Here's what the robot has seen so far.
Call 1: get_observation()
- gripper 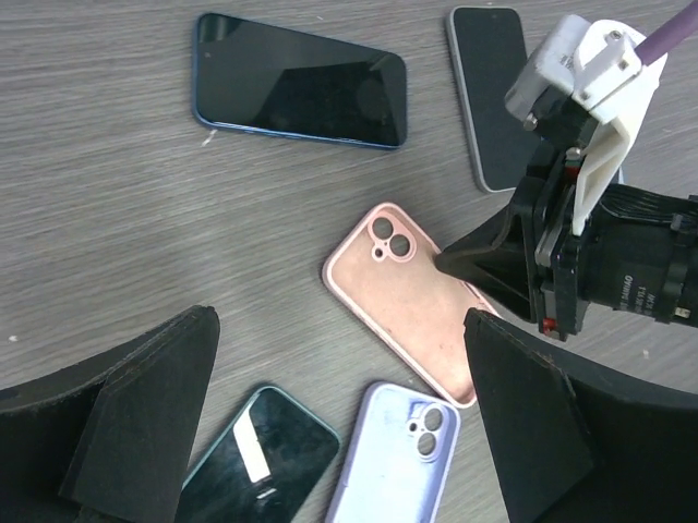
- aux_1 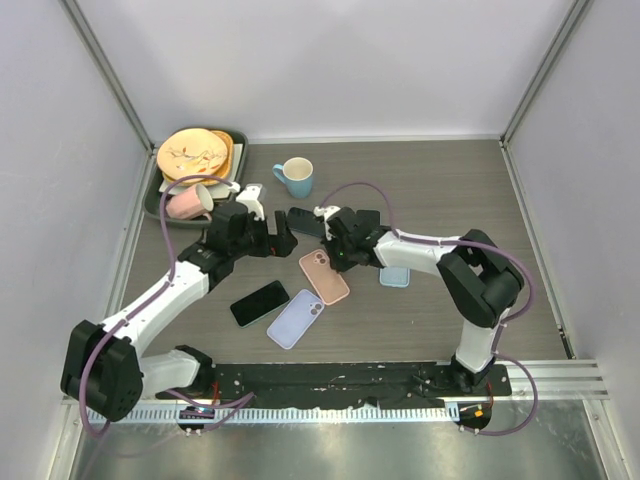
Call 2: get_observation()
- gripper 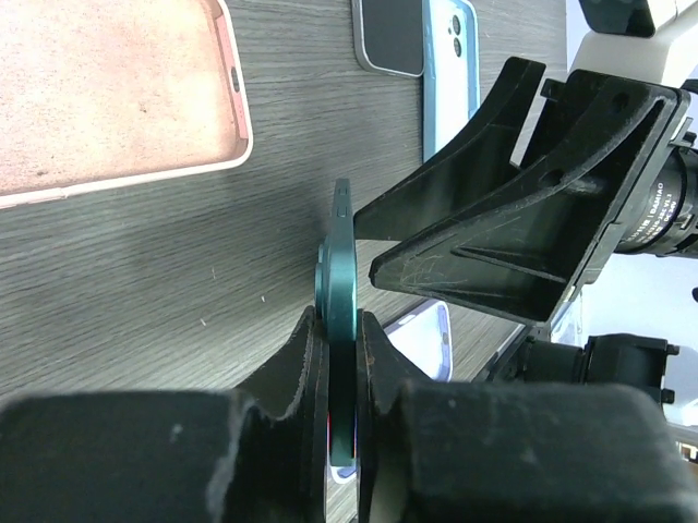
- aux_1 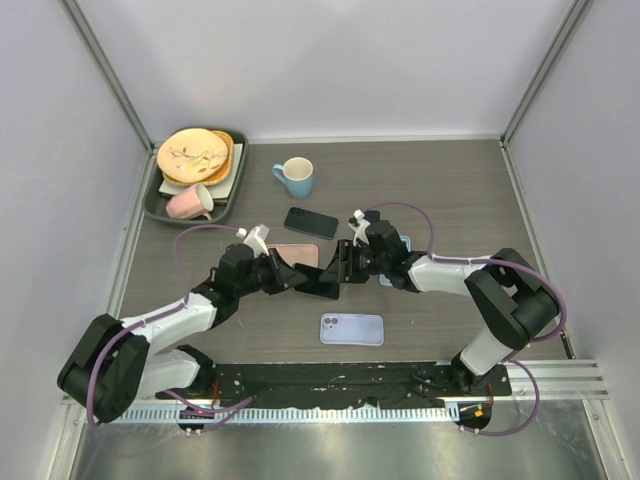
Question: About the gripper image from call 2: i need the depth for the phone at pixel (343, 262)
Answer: roughly 4.4 in

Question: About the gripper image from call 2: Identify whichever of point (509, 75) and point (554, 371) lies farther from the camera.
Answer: point (554, 371)

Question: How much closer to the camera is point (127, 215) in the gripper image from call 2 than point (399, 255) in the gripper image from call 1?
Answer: 5.6 in

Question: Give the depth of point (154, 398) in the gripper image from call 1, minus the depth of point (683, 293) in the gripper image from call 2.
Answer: -21.2 in

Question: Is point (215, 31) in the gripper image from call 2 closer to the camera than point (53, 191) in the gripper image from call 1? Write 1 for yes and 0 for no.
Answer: 1

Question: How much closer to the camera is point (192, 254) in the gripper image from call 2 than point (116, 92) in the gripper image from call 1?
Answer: 2.3 in

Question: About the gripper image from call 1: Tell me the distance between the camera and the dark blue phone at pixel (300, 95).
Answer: roughly 11.0 in

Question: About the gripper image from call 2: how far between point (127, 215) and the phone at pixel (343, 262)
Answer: roughly 4.0 in

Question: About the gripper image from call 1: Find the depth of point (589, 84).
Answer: roughly 5.5 in

